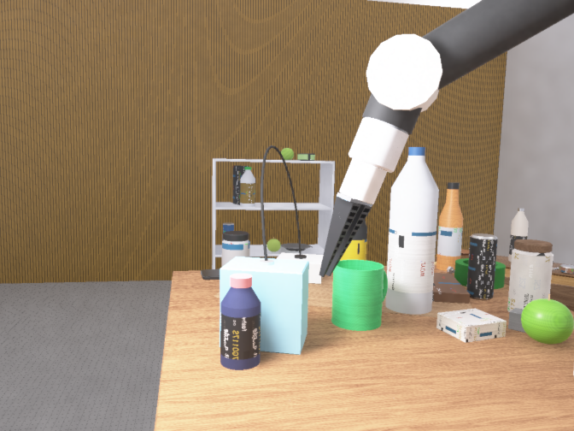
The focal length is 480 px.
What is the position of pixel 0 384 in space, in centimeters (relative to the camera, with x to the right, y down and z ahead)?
(-136.5, 80.4, 228.9)

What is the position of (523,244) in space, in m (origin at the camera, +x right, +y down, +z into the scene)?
(0.431, 0.052, 0.880)

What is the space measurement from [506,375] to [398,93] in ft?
1.336

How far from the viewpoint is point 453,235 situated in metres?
1.254

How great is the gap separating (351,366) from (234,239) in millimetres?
423

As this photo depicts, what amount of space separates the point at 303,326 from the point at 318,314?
0.166m

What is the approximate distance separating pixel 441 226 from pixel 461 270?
0.586 feet

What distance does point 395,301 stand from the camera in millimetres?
915

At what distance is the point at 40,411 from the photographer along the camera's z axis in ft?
6.747

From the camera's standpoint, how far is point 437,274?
1135mm

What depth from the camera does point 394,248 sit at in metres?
0.912

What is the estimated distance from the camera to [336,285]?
82.5cm

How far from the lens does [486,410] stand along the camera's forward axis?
560 mm

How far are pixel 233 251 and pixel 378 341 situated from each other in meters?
0.375

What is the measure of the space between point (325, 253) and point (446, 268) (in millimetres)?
675

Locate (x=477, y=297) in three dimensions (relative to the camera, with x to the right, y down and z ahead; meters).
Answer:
(0.396, 0.170, 1.004)

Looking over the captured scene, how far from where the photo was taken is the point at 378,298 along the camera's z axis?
81.8 centimetres

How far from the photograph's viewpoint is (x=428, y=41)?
0.622 m
